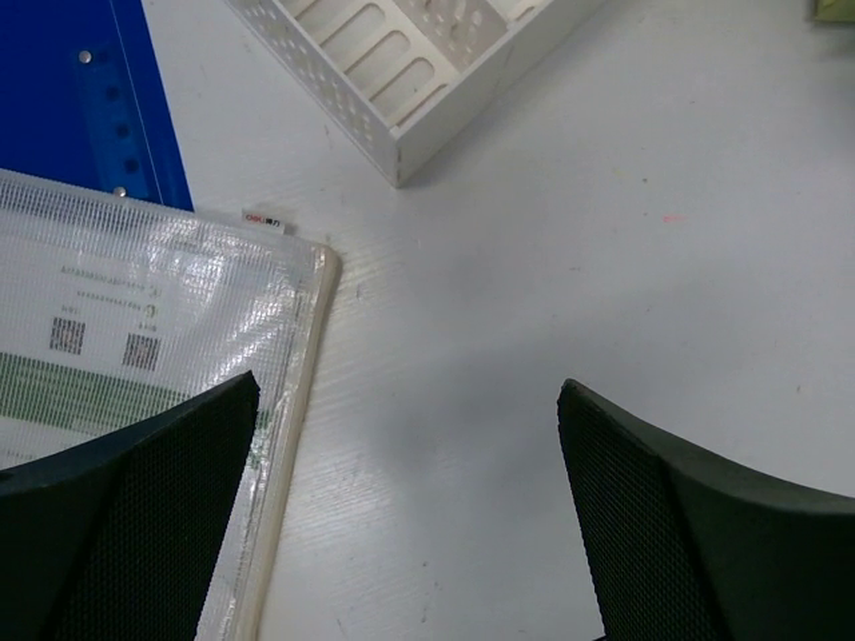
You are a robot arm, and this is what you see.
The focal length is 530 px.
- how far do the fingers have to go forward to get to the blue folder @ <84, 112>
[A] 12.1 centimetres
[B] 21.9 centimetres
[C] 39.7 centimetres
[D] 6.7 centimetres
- B
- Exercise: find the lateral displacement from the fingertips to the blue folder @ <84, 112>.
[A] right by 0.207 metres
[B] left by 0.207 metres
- B
